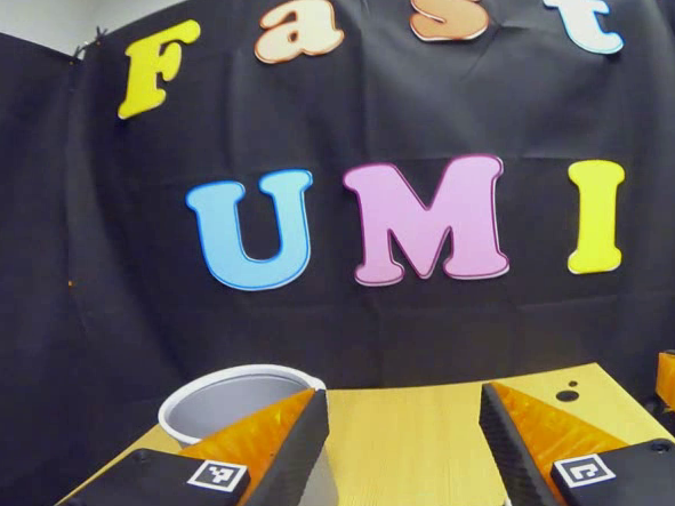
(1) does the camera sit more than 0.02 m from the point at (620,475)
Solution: Yes
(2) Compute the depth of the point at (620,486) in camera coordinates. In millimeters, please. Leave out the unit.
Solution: 43
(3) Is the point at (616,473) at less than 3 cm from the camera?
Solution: No
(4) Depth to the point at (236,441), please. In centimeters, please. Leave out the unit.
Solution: 9.5
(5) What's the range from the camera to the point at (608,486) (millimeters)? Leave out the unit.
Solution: 44
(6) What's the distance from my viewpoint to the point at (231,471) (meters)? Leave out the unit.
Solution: 0.071
